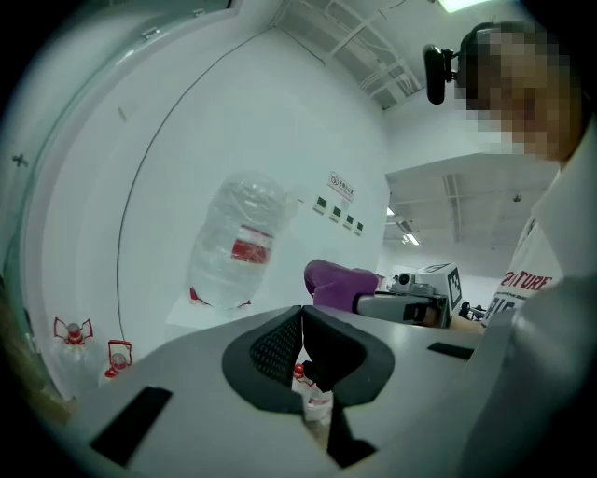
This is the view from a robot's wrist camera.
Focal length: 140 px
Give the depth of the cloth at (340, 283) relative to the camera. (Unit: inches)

5.2

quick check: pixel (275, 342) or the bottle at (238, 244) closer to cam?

pixel (275, 342)

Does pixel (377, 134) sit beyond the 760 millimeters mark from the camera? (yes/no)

yes

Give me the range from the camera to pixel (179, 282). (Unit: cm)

45.6

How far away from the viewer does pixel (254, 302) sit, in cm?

63.7

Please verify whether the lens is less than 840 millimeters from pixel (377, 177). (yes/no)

no

